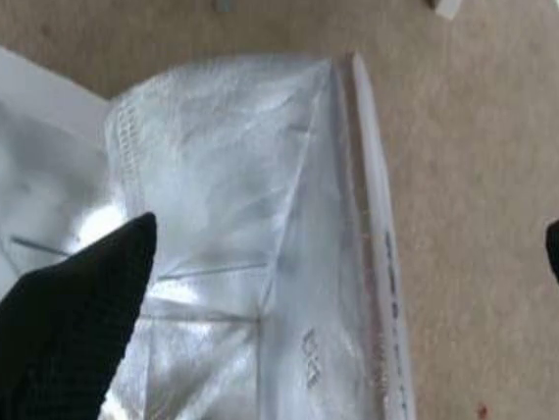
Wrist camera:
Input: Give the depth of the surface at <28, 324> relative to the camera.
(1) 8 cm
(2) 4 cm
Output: 1
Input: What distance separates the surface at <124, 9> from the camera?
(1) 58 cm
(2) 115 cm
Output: 1
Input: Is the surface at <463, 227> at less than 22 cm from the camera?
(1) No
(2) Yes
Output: 1
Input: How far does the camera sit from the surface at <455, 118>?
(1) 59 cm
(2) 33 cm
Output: 1
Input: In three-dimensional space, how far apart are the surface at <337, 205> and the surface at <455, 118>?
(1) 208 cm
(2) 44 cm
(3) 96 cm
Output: 2
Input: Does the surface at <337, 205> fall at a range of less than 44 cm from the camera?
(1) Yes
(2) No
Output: 1
